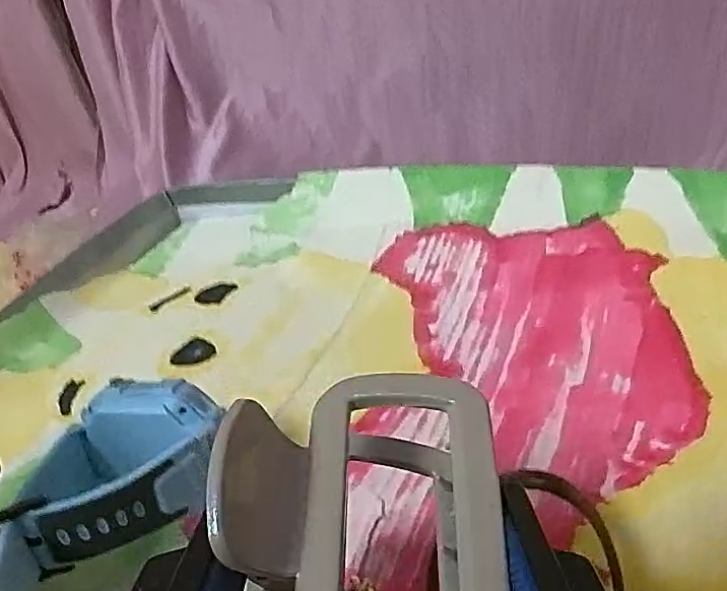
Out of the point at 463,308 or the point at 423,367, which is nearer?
the point at 423,367

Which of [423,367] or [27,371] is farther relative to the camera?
[27,371]

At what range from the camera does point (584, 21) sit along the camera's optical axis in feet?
2.51

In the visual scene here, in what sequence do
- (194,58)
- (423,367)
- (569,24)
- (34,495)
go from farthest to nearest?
(194,58)
(569,24)
(423,367)
(34,495)

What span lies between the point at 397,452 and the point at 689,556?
3.54 inches

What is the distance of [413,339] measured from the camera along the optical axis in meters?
0.25

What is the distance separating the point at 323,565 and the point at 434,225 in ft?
0.70

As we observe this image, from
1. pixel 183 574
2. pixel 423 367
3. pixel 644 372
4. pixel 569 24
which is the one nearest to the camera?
pixel 183 574

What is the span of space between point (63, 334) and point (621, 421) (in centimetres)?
26.9

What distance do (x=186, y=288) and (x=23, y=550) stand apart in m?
0.20

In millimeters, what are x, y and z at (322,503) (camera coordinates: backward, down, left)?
(-112, 39, 8)

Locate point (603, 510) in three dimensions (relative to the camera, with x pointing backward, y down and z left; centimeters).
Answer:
(-16.5, 6.2, -7.0)

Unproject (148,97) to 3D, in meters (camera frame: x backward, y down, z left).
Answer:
(-0.893, -0.309, 0.329)

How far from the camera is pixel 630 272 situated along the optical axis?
0.793 ft

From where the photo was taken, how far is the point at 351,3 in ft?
2.72

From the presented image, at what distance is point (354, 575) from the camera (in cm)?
16.1

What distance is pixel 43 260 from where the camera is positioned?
3.718 feet

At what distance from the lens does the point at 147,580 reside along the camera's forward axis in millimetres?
82

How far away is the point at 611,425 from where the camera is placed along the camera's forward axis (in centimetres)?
19.2

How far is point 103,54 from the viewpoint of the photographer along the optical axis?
0.95 meters

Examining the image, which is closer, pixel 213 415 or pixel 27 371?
pixel 213 415

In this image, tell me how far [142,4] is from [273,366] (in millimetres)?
854

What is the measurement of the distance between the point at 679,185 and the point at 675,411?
0.11 m
